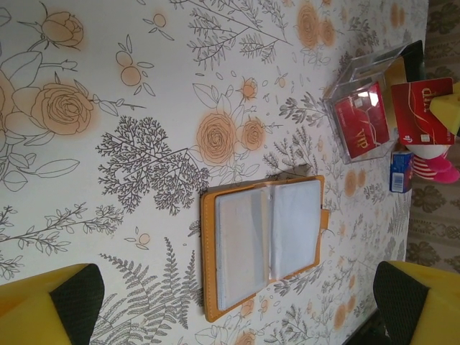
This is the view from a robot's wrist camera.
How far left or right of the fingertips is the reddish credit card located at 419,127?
Right by 20.9 centimeters
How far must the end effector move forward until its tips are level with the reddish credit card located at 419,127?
23.7 centimeters
